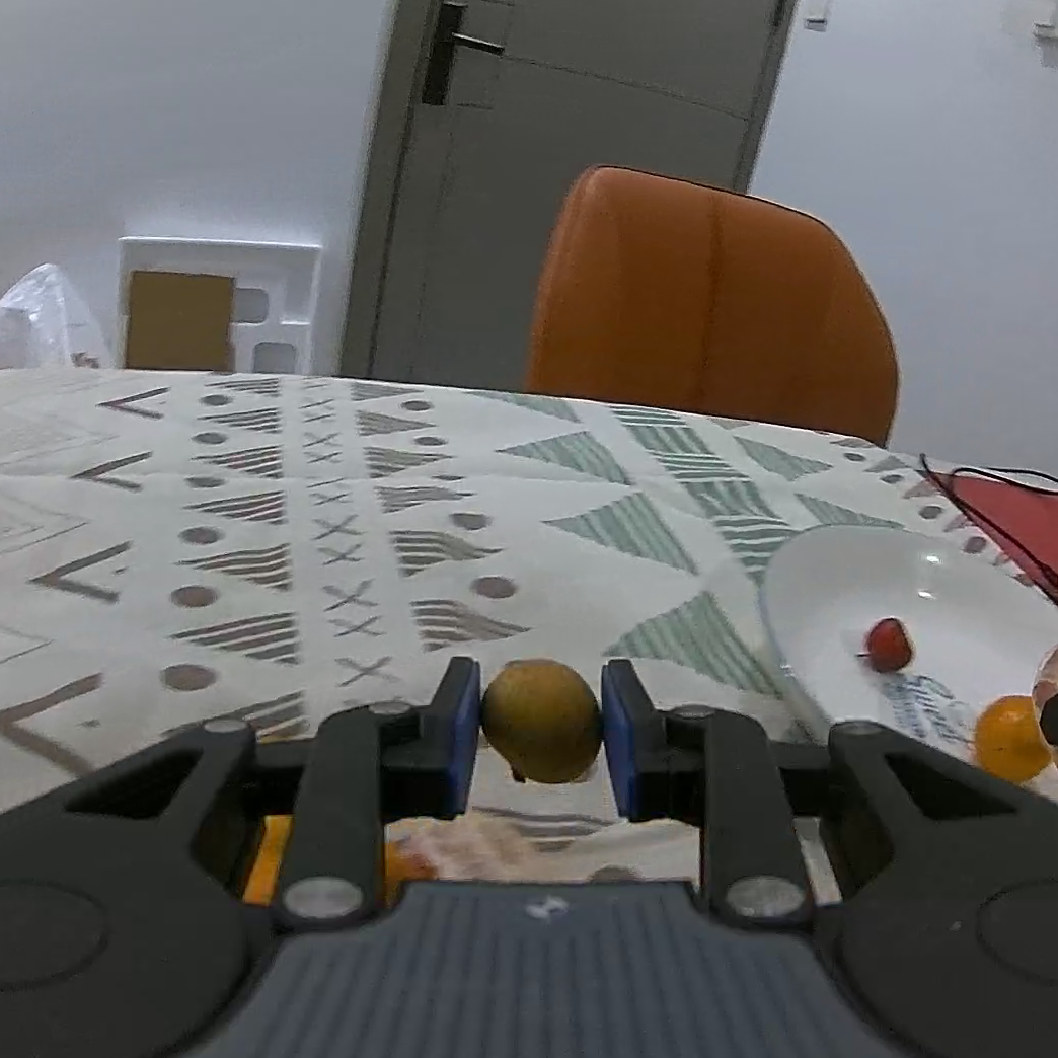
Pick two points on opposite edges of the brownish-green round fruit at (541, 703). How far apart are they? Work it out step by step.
True span ≈ 2.3 cm
Edges: (541, 659), (541, 781)
Apparent span = 781 - 659 = 122 px
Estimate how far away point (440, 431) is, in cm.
45.1
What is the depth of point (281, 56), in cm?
131.6
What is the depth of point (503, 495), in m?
0.39
